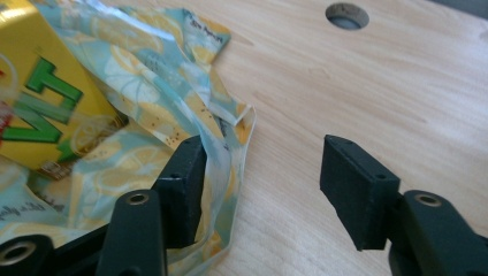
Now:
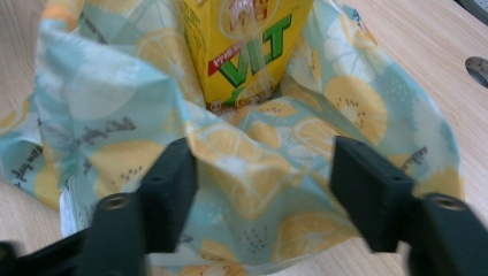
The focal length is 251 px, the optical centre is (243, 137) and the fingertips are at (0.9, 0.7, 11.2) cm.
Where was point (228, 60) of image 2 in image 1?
[6, 127]
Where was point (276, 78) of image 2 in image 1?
[108, 113]
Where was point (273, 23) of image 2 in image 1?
[26, 74]
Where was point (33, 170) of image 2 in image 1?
out of view
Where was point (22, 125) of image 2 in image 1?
out of view
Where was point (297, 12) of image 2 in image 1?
[46, 52]
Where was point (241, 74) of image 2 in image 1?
[47, 130]
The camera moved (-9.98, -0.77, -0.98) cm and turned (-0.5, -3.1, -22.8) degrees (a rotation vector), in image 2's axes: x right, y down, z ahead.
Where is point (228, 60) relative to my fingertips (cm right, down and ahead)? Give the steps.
Same point in image 1: (6, 127)
Lens distortion: small
With the camera's turn undone = (6, 127) rotated by (0.5, 3.1, 22.8) degrees = (51, 41)
Disparity in x = 51 − 228 = -177 px
Pixels from centre = 51 − 243 = -192 px
Depth = (focal length × move right − pixels from centre × move ahead) ÷ disparity = (251 × (-9.98) − (-192) × (-0.98)) ÷ (-177) = (-2504.98 − 188.16) ÷ (-177) = -2693.14 ÷ (-177) = 15.2 cm
Right of the camera = (x − centre x) × depth ÷ focal length = (228 − 243) × 15.2 ÷ 251 = -0.9 cm
Down from the camera = (y − centre y) × depth ÷ focal length = (60 − 137) × 15.2 ÷ 251 = -4.7 cm
Offset = (right, down, depth) − fingertips = (-0.9, -4.7, 15.2) − (0.9, 0.7, 11.2) = (-1.8, -5.4, 4.0) cm
Between the fingers? no
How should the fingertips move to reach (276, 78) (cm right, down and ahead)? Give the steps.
Same point in image 1: (108, 113)
Lens distortion: small
With the camera's turn undone = (108, 113) rotated by (0.5, 3.1, 22.8) degrees = (144, 65)
Disparity in x = 144 − 276 = -132 px
Pixels from centre = 144 − 243 = -99 px
Depth = (focal length × move right − pixels from centre × move ahead) ÷ disparity = (251 × (-9.98) − (-99) × (-0.98)) ÷ (-132) = (-2504.98 − 97.02) ÷ (-132) = -2602 ÷ (-132) = 19.7 cm
Right of the camera = (x − centre x) × depth ÷ focal length = (276 − 243) × 19.7 ÷ 251 = 2.6 cm
Down from the camera = (y − centre y) × depth ÷ focal length = (78 − 137) × 19.7 ÷ 251 = -4.6 cm
Offset = (right, down, depth) − fingertips = (2.6, -4.6, 19.7) − (0.9, 0.7, 11.2) = (1.7, -5.3, 8.5) cm
Between the fingers? no
